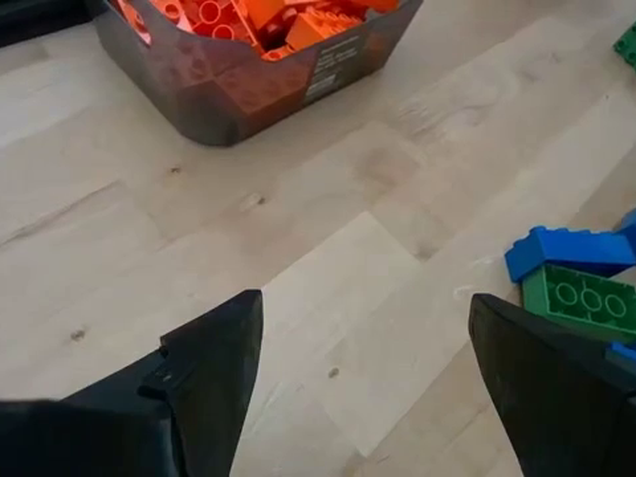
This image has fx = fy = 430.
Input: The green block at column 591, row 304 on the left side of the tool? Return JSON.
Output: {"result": false}
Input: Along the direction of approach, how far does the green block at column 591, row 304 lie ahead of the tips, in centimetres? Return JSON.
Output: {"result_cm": 12.9}
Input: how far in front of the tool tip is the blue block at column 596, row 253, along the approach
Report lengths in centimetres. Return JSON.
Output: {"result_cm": 13.8}
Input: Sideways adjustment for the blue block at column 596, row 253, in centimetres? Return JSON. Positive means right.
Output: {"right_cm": 14.8}
